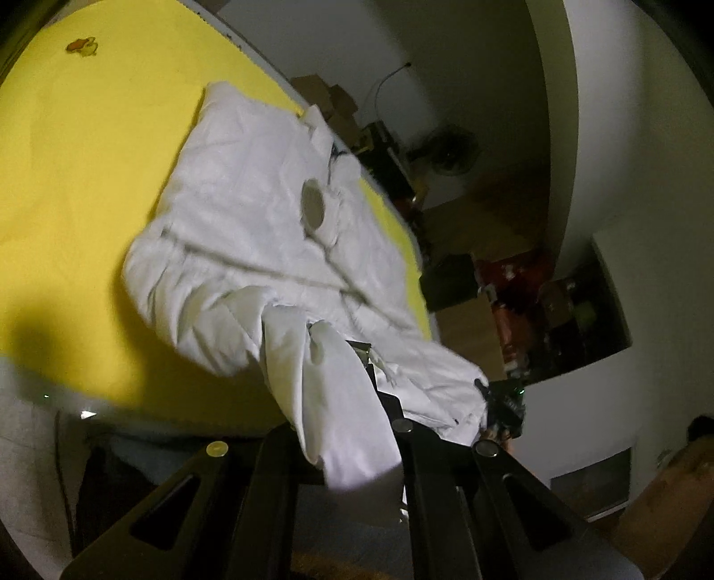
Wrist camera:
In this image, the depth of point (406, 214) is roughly 223 centimeters.
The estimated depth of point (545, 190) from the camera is 207 centimeters.
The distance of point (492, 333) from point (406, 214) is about 120 centimeters.
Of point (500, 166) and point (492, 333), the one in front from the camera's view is point (492, 333).
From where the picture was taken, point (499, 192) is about 235 centimeters away.
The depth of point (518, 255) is 209 centimeters.
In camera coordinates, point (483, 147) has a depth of 202 centimeters.
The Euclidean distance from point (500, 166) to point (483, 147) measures 32 centimeters.
